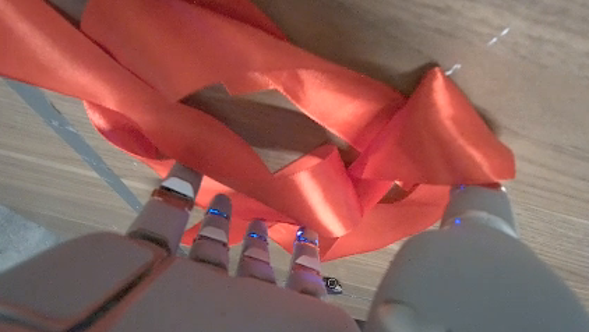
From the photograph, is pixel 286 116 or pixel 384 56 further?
pixel 286 116

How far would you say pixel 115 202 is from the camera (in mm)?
323

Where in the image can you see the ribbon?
(297, 154)

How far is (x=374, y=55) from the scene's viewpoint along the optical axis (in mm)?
111

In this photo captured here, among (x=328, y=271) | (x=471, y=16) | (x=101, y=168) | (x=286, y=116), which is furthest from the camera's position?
(x=328, y=271)

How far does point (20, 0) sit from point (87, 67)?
0.024 meters

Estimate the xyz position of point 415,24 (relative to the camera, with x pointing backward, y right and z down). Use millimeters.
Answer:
(-100, 39, -41)

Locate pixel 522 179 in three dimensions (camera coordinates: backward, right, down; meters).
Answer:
(-0.147, 0.116, 0.006)

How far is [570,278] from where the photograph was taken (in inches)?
9.25

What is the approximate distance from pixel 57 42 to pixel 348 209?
0.435ft

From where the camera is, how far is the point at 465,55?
0.104 meters

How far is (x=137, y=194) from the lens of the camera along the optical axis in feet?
0.945

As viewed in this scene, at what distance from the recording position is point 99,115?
6.21 inches

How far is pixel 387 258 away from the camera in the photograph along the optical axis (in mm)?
289

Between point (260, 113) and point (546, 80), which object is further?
point (260, 113)

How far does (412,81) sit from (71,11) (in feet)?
0.398

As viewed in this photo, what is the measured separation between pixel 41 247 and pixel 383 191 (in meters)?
0.581

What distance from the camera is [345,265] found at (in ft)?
1.118
